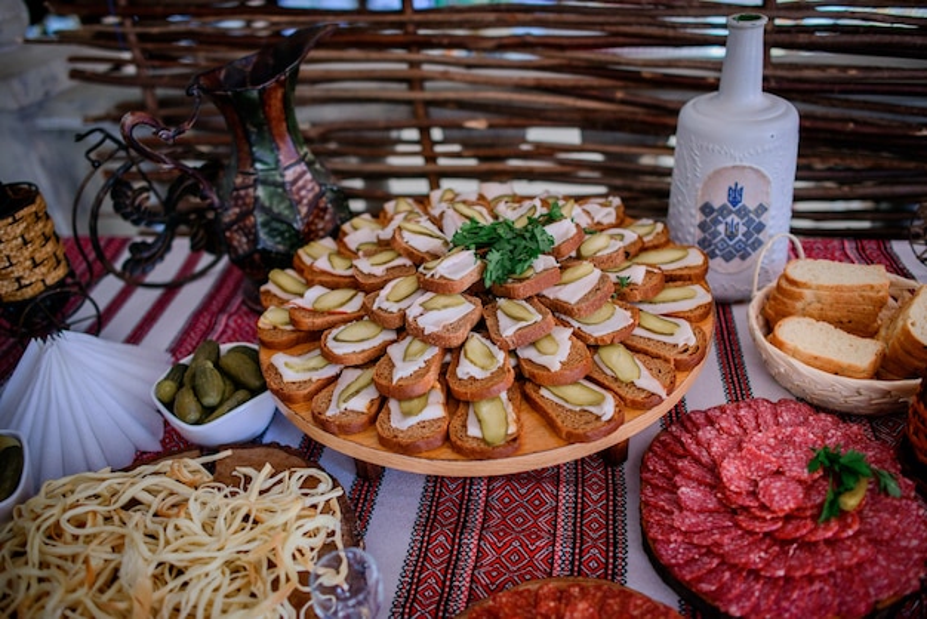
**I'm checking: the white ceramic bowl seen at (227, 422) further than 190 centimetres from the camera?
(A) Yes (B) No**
B

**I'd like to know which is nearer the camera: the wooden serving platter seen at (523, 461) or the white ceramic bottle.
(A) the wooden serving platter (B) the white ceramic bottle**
A

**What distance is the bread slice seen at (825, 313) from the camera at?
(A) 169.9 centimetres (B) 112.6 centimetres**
B

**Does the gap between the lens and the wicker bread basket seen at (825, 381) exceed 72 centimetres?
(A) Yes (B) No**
A

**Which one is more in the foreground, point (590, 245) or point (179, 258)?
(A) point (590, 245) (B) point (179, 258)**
A

